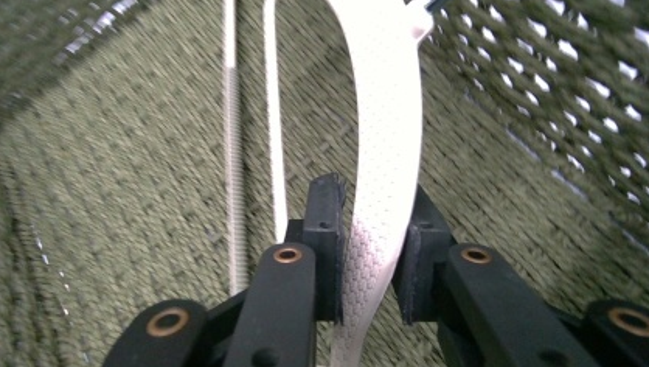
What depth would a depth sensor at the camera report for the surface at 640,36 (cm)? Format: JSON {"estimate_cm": 8.7}
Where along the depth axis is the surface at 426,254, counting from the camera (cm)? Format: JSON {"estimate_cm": 7.4}
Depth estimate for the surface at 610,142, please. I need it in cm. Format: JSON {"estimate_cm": 12.1}
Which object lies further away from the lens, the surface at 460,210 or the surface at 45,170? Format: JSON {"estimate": "surface at 45,170"}
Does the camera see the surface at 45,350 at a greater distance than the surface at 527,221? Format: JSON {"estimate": true}
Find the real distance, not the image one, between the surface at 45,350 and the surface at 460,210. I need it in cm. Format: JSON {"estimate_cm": 22.5}
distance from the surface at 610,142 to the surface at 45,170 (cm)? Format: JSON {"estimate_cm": 30.4}
